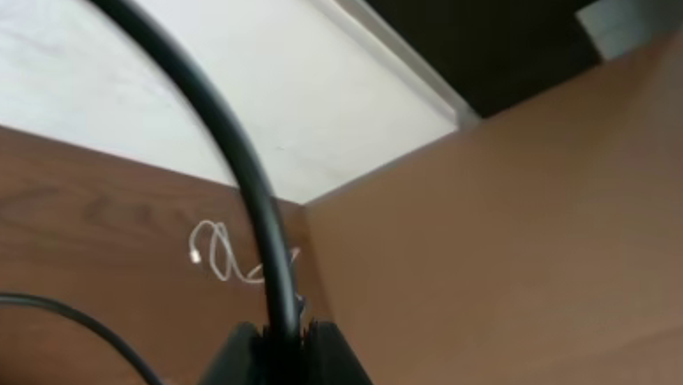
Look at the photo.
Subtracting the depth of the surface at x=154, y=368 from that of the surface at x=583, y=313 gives 23.0 centimetres.
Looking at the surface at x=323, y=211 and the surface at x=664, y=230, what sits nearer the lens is the surface at x=664, y=230.
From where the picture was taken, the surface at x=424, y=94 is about 88.2 centimetres away.
